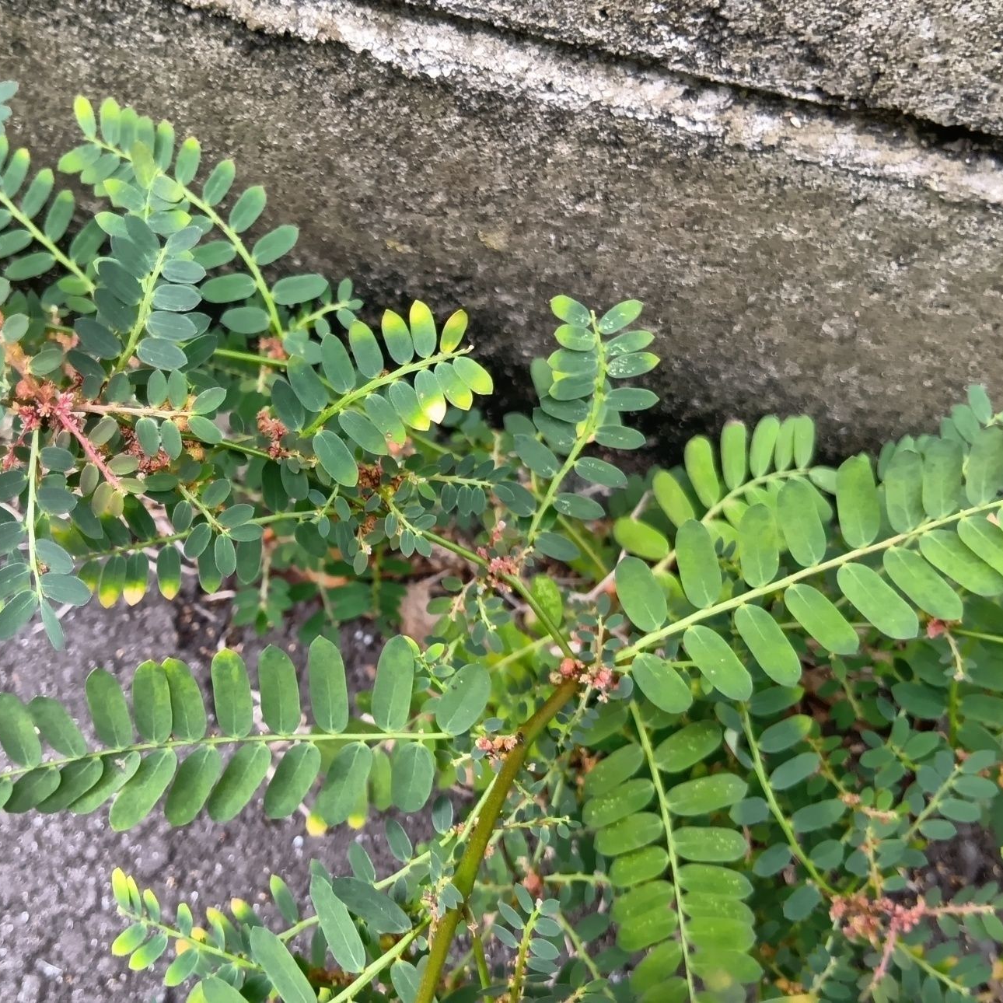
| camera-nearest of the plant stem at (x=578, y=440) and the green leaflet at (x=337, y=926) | green leaflet |
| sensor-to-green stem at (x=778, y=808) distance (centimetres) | 18.5 |
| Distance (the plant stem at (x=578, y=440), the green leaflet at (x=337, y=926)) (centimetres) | 8.0 |
